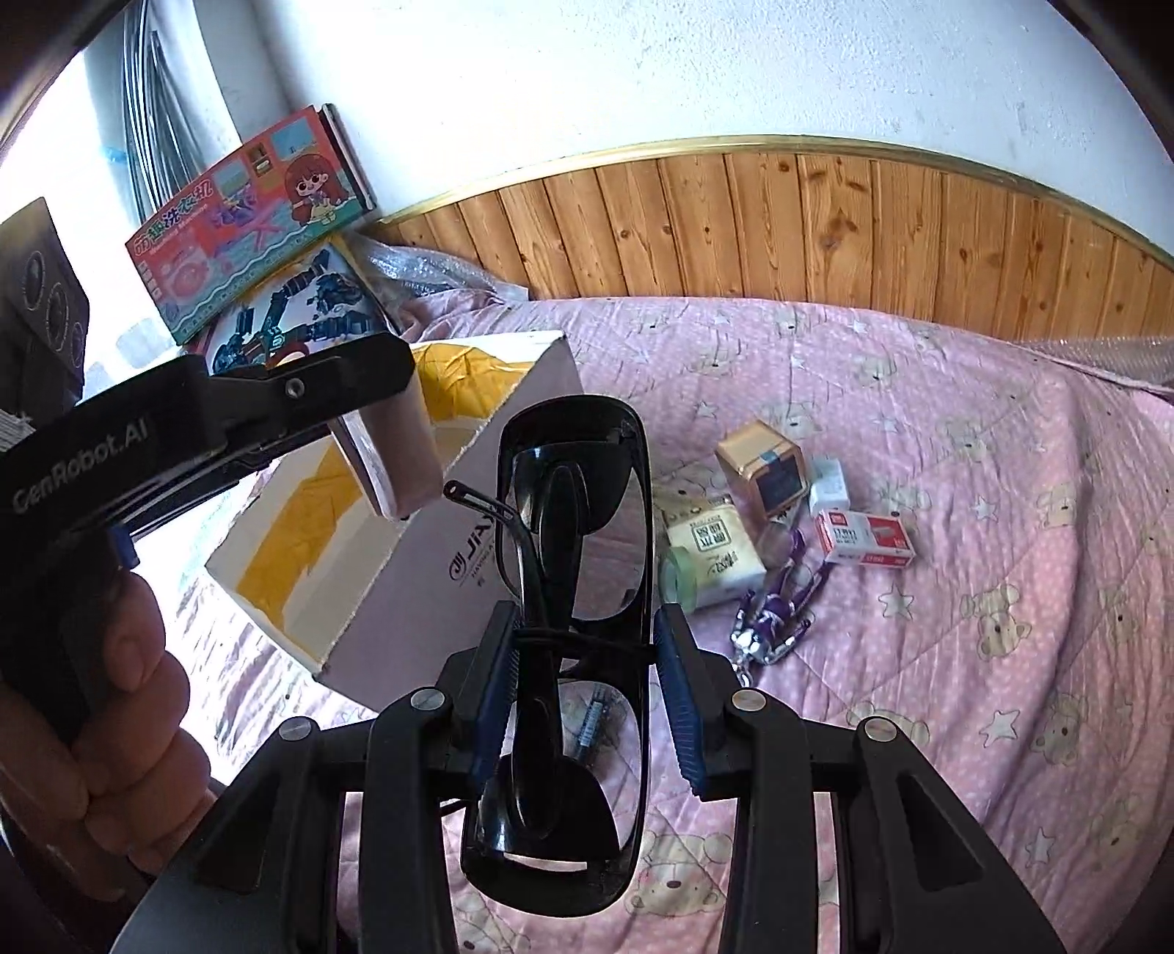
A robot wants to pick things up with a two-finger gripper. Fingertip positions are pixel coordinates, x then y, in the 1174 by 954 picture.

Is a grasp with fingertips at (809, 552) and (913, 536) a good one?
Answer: Yes

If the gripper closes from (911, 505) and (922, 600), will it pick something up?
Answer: No

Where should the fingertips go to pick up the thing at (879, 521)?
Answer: [[809, 554], [914, 538]]

